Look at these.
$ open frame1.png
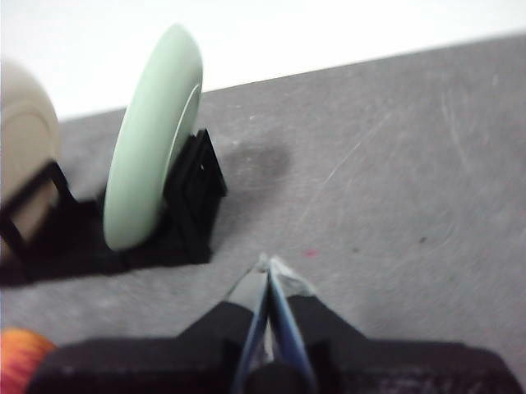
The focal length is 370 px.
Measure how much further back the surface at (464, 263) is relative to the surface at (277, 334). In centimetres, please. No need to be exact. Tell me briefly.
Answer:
Estimated 17 cm.
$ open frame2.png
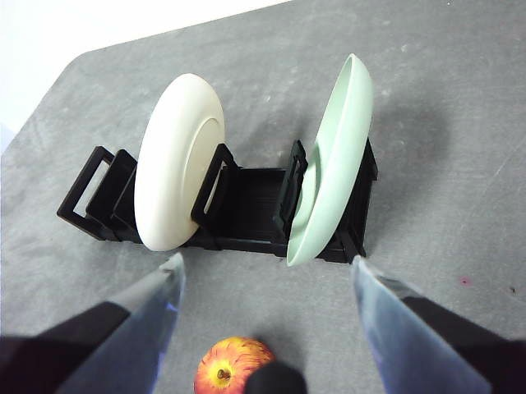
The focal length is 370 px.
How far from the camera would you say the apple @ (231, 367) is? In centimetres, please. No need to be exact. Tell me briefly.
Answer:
I'd estimate 31 cm.
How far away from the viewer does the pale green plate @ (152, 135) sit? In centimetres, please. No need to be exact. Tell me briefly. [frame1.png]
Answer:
About 25 cm from the camera.
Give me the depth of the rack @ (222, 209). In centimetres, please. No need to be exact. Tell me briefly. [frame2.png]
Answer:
47 cm from the camera.
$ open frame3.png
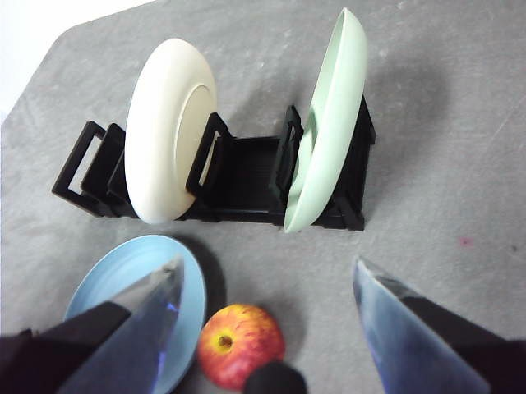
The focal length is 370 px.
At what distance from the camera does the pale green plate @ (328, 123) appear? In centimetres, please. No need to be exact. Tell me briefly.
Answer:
25 cm or so.
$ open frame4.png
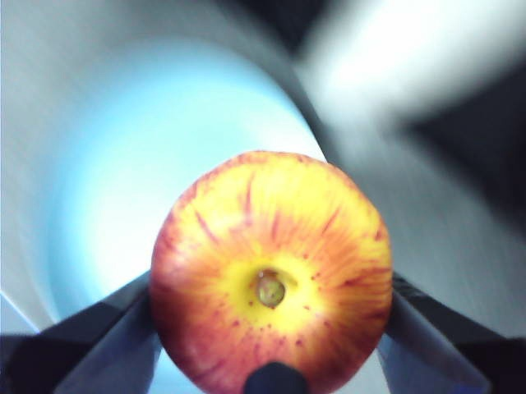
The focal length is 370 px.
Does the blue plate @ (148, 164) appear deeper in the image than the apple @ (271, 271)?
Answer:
Yes
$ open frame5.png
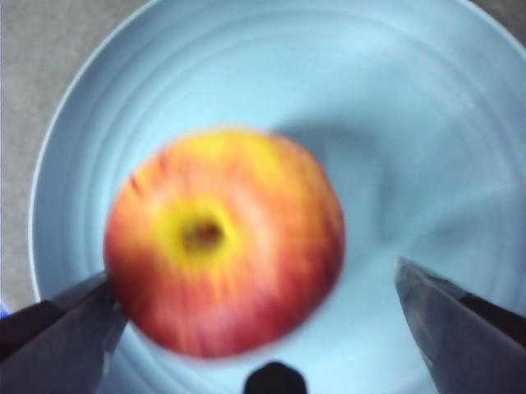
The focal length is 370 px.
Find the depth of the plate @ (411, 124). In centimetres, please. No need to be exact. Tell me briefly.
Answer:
Depth: 14 cm.
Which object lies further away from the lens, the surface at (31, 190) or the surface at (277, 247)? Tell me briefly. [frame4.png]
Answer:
I'd go with the surface at (31, 190).
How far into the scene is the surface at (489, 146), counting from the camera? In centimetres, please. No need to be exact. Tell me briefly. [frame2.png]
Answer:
Its depth is about 39 cm.
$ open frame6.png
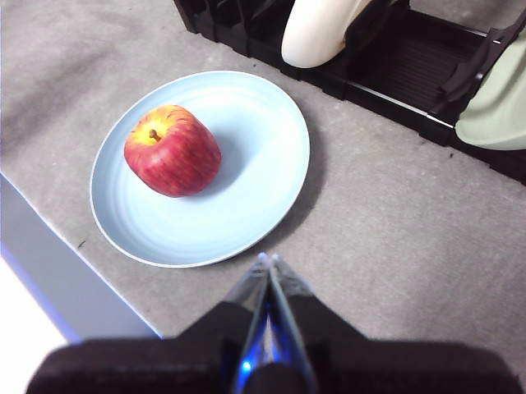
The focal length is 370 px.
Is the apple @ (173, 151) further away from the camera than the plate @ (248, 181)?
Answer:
No
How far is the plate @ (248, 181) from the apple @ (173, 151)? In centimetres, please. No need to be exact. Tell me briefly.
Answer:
My estimate is 7 cm.
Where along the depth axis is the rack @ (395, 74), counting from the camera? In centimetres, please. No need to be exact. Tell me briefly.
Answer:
Around 35 cm.
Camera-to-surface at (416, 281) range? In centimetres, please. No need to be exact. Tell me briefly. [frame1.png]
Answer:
Close to 26 cm.
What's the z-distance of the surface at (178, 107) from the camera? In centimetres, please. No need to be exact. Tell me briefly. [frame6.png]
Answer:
Roughly 30 cm from the viewpoint.
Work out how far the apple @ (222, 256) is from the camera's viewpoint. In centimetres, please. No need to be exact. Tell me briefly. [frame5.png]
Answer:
Looks like 9 cm.
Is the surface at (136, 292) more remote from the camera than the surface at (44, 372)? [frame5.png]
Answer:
Yes
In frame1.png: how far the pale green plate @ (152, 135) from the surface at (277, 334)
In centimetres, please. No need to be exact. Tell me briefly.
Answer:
Around 19 cm, point to point.
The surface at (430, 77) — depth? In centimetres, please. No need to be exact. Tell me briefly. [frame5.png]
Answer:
Close to 14 cm.
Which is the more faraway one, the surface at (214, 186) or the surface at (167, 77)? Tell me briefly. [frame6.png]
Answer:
It would be the surface at (167, 77).
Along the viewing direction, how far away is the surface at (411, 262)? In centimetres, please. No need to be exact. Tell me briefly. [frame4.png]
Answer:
23 cm or so.
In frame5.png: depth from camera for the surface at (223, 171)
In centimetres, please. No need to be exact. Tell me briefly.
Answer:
That's 9 cm.
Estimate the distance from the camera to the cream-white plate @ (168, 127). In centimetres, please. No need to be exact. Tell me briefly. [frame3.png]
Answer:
Its depth is about 33 cm.
